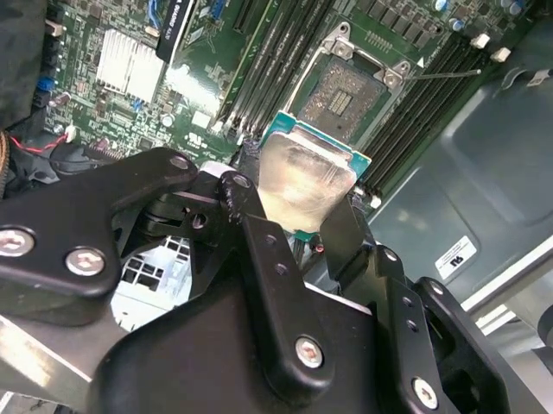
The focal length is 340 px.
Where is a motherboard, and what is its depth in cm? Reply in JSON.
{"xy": [371, 72], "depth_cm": 26.3}
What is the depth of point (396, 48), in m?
0.254
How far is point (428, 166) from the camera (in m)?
0.292
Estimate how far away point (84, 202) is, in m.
0.072
